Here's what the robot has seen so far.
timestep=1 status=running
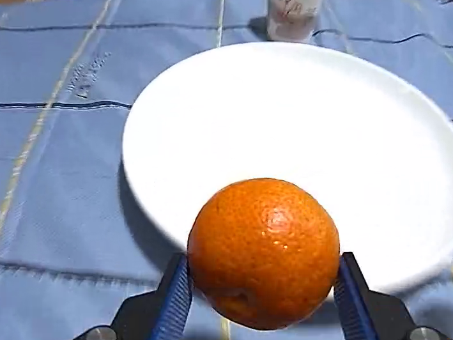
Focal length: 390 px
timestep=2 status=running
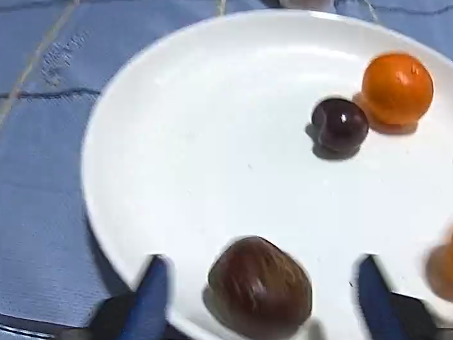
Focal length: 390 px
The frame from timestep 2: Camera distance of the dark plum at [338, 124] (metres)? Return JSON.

{"value_m": 0.21}

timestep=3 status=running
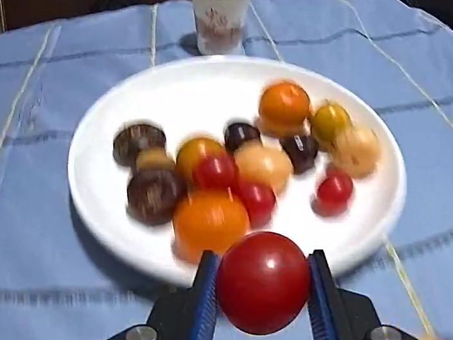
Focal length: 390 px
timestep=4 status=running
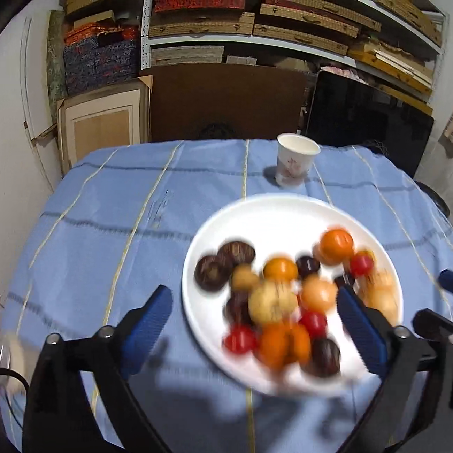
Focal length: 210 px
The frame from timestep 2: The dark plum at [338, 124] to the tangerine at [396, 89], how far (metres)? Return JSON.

{"value_m": 0.05}

